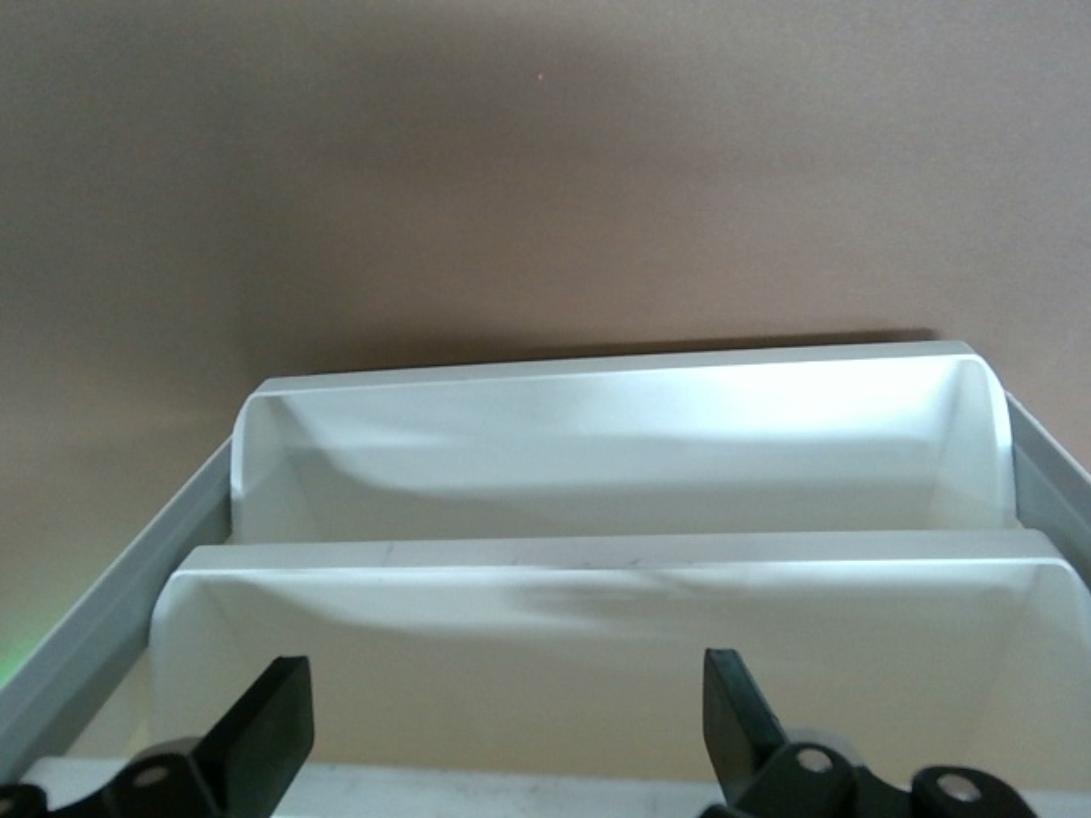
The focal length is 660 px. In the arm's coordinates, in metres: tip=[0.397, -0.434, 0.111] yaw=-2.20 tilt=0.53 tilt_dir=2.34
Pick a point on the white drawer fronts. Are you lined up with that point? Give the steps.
White drawer fronts: pixel (612, 581)
Going straight down, the gripper lands at: (509, 666)
Offset right in the image ≈ 0.024 m
Offset up in the image ≈ 0.005 m
Image right, in the arm's axes = (cos(yaw), sin(yaw)) = (cos(-2.20), sin(-2.20)) = (-0.589, -0.808)
Image up, in the arm's axes = (-sin(yaw), cos(yaw)) = (0.808, -0.589)
Move = offset right × image right + offset up × image up = 0.024 × (-0.589, -0.808) + 0.005 × (0.808, -0.589) = (-0.010, -0.022) m
Goal = tip + move = (0.397, -0.434) + (-0.010, -0.022) = (0.387, -0.456) m
Length of the move = √((-0.010)² + (-0.022)²) = 0.024 m
Lined up (within 0.02 m)? 0.024 ≥ 0.02, so no
